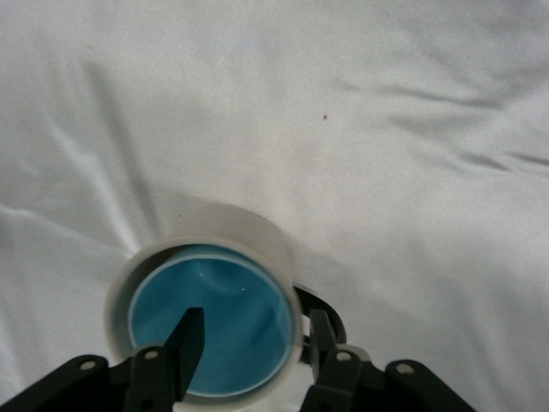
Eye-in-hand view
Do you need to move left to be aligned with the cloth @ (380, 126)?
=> nope
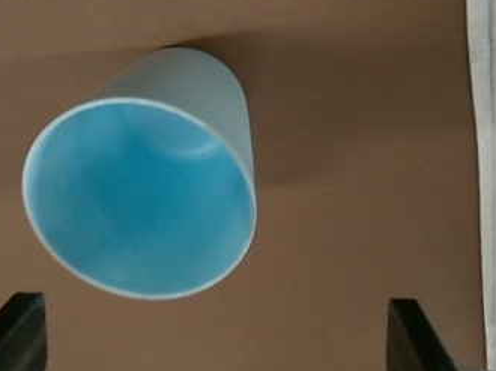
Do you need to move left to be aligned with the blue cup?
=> yep
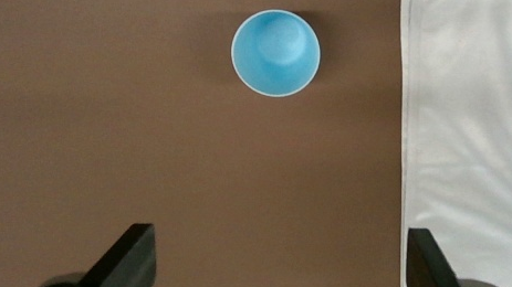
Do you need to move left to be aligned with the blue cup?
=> yep
